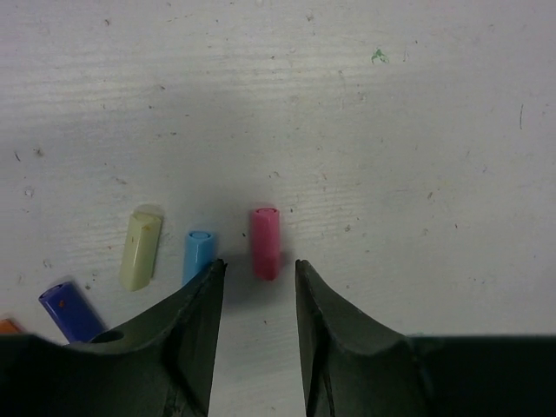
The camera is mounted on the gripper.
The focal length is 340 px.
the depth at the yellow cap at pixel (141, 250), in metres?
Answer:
0.138 m
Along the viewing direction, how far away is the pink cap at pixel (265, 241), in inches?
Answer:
5.9 in
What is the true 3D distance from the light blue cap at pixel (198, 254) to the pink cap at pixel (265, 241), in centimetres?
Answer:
2.9 cm
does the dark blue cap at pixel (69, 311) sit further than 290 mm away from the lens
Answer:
no
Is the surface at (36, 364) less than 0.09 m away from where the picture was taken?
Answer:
yes
